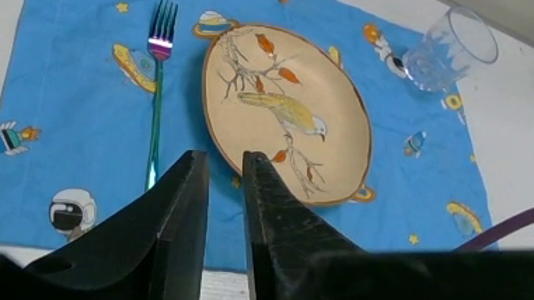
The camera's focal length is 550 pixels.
how far forward must the claw go to be level with the fork
A rough figure will do.
Estimated 11 inches.

how far left or right do the fingers have to go to be in line with the fork
A rough figure will do.
About 3 inches left, I think.

What's the fingertip-to-target distance if the target is the tan plate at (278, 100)? A rough figure will do.
Roughly 16 inches.

For this image, determine the depth of the blue cartoon-print placemat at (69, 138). A rough figure will do.
Depth: 17 inches.

Camera view: the blue cartoon-print placemat left or right of the gripper?
Left!

